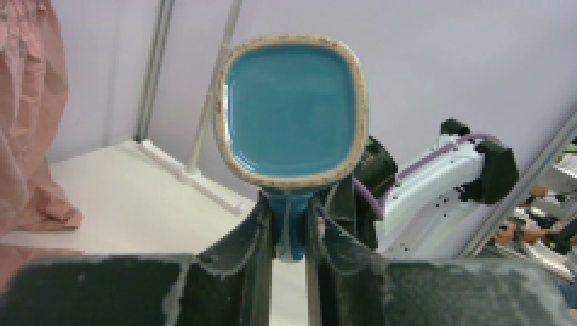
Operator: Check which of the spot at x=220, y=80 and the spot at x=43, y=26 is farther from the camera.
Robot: The spot at x=43, y=26
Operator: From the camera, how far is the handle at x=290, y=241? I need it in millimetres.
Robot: Approx. 91 mm
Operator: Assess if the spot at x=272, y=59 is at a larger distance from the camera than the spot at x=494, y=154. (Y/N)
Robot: N
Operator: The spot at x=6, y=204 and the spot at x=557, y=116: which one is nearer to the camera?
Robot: The spot at x=6, y=204
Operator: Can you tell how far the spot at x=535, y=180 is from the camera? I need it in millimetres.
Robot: Approx. 685 mm
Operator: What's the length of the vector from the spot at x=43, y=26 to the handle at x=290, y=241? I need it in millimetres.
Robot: Approx. 550 mm
